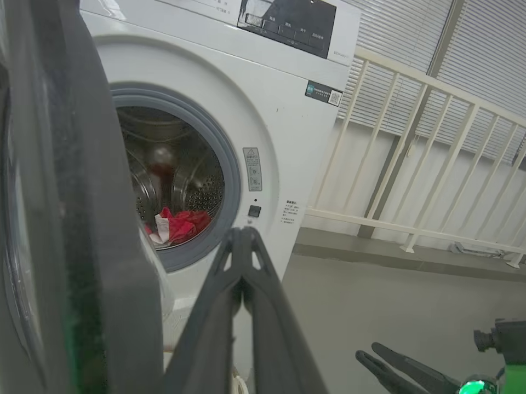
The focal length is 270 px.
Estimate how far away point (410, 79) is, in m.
1.417
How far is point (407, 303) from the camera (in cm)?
122.6
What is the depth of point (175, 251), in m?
0.540
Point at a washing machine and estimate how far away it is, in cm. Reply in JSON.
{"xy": [226, 69], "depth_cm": 39.0}
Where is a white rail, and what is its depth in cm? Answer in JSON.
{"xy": [501, 241], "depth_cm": 185.7}
